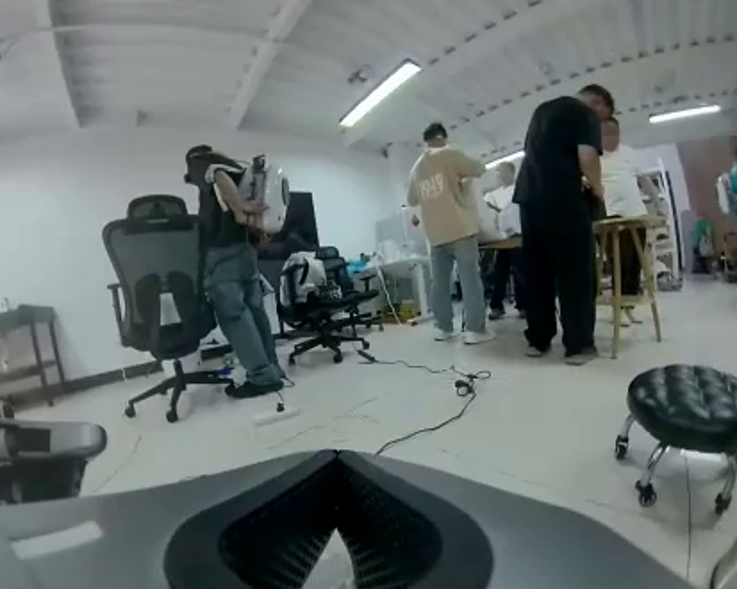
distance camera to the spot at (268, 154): 11 feet
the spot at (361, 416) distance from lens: 3 feet
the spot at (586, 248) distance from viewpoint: 4 feet
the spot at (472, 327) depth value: 6 feet
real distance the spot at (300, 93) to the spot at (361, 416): 12 feet
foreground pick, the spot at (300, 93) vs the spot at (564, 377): the spot at (564, 377)
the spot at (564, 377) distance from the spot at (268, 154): 13 feet
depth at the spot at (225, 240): 5 feet
